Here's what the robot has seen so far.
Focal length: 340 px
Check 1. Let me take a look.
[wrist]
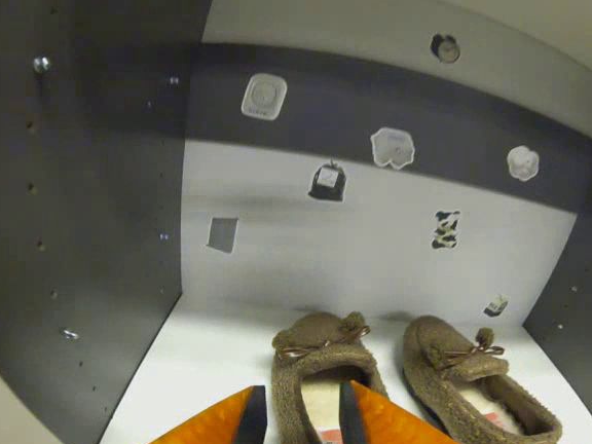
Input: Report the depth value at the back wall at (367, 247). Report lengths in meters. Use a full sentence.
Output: In camera coordinates, the back wall at (367, 247) has a depth of 0.356 meters.
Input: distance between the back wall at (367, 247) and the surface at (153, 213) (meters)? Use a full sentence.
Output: Going straight from the back wall at (367, 247) to the surface at (153, 213) covers 0.225 meters.
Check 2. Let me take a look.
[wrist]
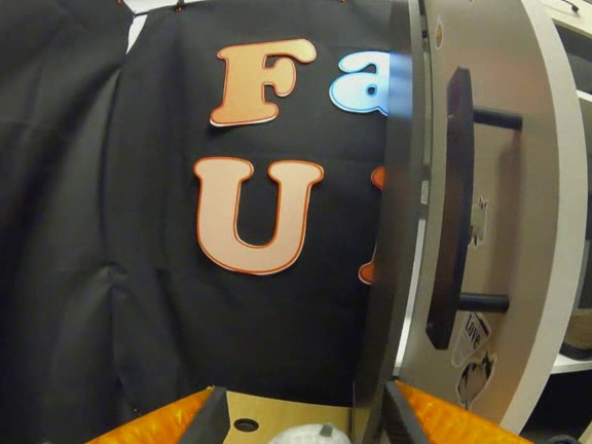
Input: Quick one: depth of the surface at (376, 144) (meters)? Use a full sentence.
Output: The distance from the camera to the surface at (376, 144) comes out to 0.739 meters.
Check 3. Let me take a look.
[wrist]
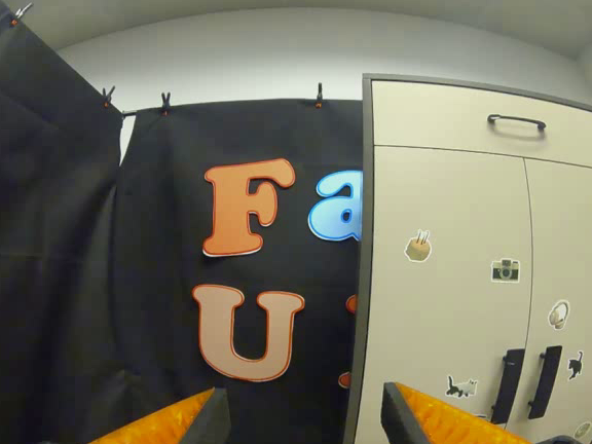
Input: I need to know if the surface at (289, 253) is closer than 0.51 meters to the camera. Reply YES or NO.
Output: NO
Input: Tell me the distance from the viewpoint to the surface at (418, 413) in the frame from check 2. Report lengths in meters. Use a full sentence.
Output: In camera coordinates, the surface at (418, 413) in the frame from check 2 has a depth of 0.103 meters.
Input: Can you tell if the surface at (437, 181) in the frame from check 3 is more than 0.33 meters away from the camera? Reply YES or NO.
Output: YES
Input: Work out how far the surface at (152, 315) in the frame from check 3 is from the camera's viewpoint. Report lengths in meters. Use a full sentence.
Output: The estimated depth of the surface at (152, 315) in the frame from check 3 from the camera is 0.874 meters.
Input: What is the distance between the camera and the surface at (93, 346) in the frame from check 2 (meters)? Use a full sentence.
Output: From the lens, the surface at (93, 346) in the frame from check 2 is about 0.677 meters away.
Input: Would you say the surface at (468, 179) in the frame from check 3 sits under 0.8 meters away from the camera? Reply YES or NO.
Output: YES
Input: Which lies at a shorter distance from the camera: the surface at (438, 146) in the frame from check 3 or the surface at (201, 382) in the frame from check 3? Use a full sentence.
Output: Of the surface at (438, 146) in the frame from check 3 and the surface at (201, 382) in the frame from check 3, the shallower in depth is the surface at (438, 146) in the frame from check 3.
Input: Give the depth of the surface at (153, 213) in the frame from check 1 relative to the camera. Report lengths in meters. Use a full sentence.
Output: The camera sees the surface at (153, 213) in the frame from check 1 at a depth of 0.276 meters.
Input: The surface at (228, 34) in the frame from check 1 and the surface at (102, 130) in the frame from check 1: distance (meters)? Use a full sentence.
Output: From the surface at (228, 34) in the frame from check 1 to the surface at (102, 130) in the frame from check 1 it is 0.182 meters.
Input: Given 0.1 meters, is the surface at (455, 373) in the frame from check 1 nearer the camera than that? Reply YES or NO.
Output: NO
